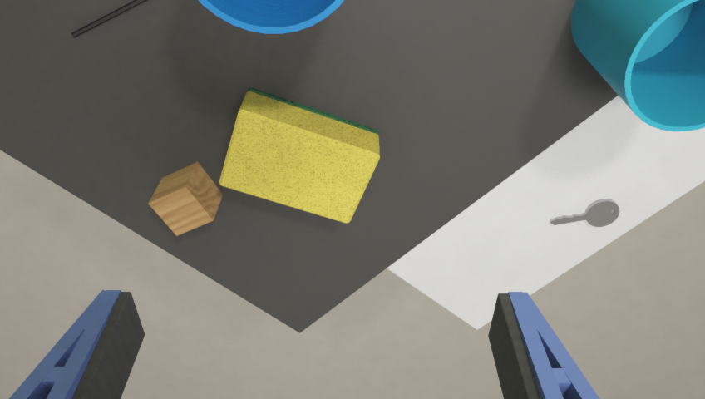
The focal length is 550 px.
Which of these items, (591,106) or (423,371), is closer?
(591,106)

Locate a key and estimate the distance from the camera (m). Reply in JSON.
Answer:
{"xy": [594, 214], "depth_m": 0.459}

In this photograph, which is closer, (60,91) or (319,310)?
(60,91)

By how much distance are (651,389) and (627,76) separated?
82.87 inches

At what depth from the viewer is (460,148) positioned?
42.7 centimetres

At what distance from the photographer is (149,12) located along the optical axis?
37.0 centimetres

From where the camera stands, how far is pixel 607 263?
165.7cm

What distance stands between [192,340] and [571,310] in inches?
50.14

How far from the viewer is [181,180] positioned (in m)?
0.42

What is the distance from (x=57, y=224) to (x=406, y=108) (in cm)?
150.8

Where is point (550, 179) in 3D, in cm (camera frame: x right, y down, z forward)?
(16.0, -1.6, 44.4)

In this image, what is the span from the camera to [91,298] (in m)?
1.79

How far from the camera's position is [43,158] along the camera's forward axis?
439 mm

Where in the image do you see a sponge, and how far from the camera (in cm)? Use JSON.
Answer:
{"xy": [299, 156], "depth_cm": 38.9}

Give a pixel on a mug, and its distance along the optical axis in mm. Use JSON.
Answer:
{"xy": [658, 61], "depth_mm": 369}

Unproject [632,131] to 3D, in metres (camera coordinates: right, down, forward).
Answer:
(0.212, -0.051, 0.418)

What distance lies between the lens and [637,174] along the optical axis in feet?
1.44

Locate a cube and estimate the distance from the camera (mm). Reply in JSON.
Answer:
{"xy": [186, 199], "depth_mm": 416}

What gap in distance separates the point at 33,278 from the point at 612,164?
1.80m

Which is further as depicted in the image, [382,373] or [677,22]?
[382,373]

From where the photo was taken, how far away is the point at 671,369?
194.2cm
